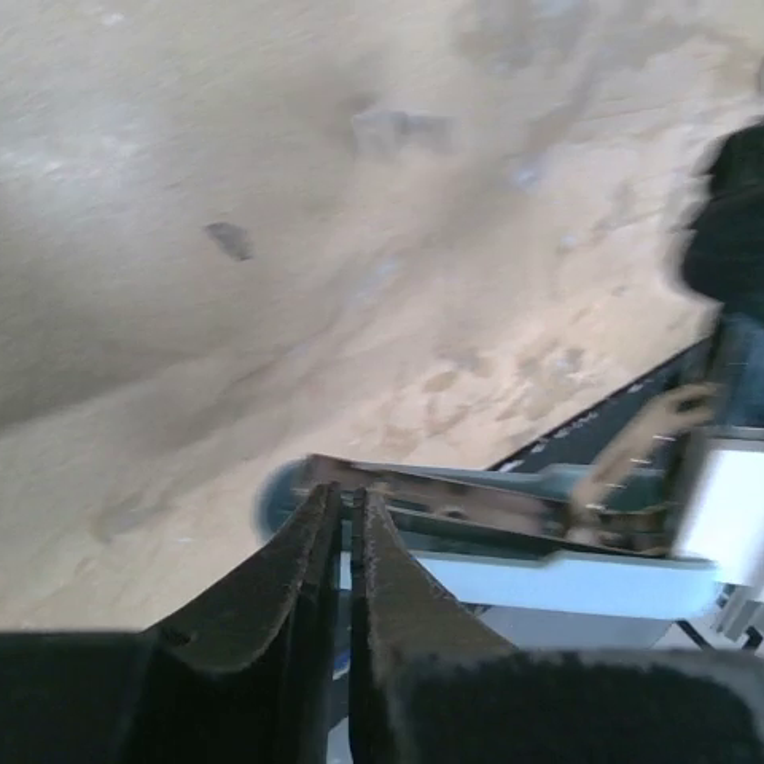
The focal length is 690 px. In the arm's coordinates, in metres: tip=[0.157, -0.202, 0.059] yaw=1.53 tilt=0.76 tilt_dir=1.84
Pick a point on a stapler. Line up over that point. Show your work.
Stapler: pixel (557, 578)
Spot straight below the gripper: (217, 391)
Gap right in the picture: about 0.022 m
Gap up in the picture: about -0.007 m
Picture right, in the arm's axes = (cos(yaw), sin(yaw)) = (cos(1.53), sin(1.53)) = (0.041, 0.999)
Picture up, in the arm's axes = (-sin(yaw), cos(yaw)) = (-0.999, 0.041)
Move = gap right * picture right + gap up * picture up = 0.022 * (0.041, 0.999) + (-0.007) * (-0.999, 0.041) = (0.008, 0.022) m
Target = tip + move = (0.157, -0.202) + (0.008, 0.022) = (0.165, -0.180) m
Distance to move = sqrt(0.008^2 + 0.022^2) = 0.023 m
Lined up to begin with (within 0.02 m)? 0.023 >= 0.02, so no
